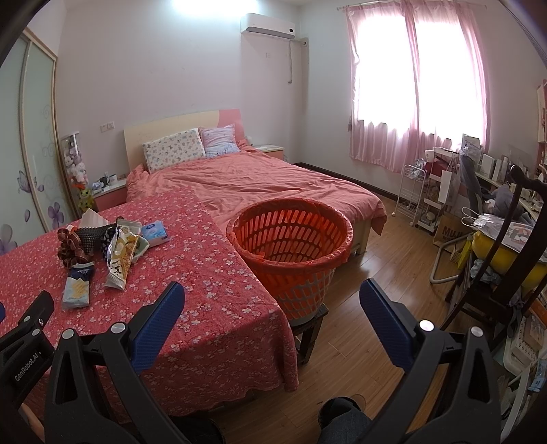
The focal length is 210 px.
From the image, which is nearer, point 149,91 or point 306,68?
point 149,91

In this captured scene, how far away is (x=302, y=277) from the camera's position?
348 millimetres

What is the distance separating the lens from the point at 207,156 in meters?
2.138

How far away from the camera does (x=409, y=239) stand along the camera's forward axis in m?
1.524

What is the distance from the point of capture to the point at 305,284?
369mm

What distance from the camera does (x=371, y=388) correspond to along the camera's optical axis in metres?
0.591

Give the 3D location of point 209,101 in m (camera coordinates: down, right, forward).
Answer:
(-1.471, -0.780, 2.177)

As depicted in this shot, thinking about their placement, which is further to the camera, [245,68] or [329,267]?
[245,68]

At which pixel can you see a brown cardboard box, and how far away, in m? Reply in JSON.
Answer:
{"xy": [450, 229], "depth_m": 1.294}

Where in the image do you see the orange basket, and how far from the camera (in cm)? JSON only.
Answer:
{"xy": [291, 239], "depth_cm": 60.0}

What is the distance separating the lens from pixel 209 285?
28.6cm

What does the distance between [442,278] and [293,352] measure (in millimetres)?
1402

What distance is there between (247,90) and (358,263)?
2.461 metres

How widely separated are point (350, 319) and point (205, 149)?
2.124 metres

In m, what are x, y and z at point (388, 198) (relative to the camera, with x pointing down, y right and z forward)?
(-0.284, 1.378, 2.266)

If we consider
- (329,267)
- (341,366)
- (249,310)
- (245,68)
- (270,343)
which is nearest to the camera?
(249,310)

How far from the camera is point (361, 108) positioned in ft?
7.045

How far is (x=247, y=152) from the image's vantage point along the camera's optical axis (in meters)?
2.264

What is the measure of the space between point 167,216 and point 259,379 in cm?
42.5
